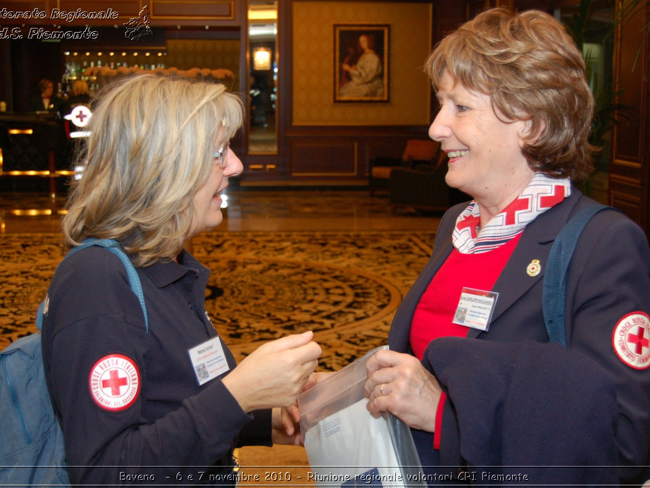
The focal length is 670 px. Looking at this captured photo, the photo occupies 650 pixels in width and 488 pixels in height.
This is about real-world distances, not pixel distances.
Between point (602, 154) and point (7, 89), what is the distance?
12017mm

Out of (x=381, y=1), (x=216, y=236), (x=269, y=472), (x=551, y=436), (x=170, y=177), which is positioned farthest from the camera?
(x=381, y=1)

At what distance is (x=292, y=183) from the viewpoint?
44.9ft

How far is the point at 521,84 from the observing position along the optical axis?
1.51 meters

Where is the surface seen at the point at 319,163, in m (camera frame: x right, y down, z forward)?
(-0.10, -1.67, 13.73)

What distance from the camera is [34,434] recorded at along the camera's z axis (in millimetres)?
1314

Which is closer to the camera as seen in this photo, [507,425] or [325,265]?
[507,425]

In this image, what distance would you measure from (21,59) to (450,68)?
15077 mm

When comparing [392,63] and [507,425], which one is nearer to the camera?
[507,425]

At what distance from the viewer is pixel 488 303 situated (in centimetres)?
144

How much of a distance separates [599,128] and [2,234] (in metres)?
6.93

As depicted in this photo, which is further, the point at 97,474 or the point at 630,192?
the point at 630,192

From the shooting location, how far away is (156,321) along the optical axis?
134cm

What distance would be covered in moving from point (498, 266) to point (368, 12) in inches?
502

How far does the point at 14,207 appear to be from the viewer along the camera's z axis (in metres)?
10.7

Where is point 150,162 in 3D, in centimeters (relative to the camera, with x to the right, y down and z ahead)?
(-37, -17, 140)

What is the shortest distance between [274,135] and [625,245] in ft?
41.5

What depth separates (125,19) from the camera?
41.7 ft

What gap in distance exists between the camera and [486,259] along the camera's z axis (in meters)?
1.59

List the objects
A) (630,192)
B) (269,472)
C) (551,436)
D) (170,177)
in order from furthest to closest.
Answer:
(630,192) → (269,472) → (170,177) → (551,436)

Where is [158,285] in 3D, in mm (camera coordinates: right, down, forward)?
(-353, 89, 1410)

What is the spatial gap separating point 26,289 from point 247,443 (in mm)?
4803

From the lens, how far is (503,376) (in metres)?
1.21
